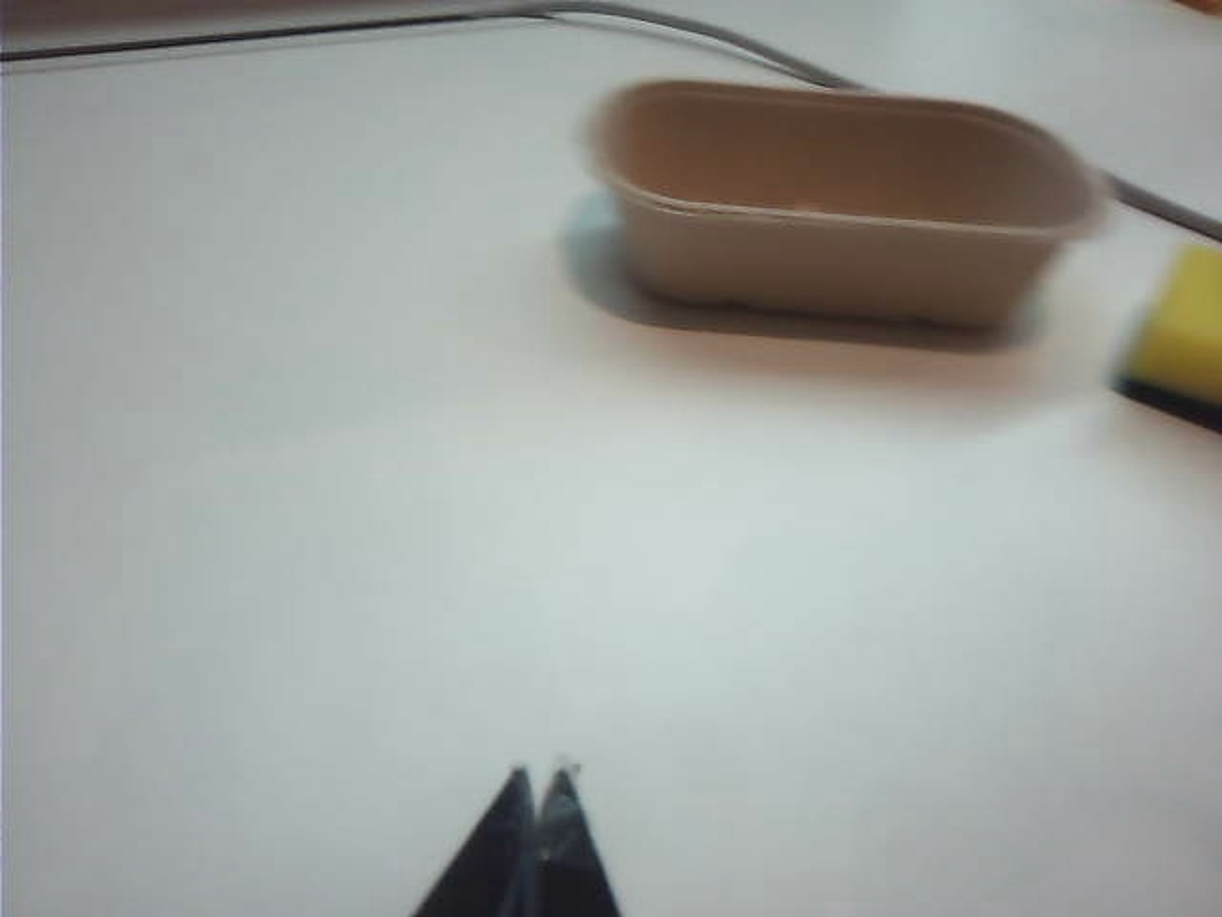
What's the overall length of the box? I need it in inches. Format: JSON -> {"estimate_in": 6.5}
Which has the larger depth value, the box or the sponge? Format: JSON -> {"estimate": "box"}
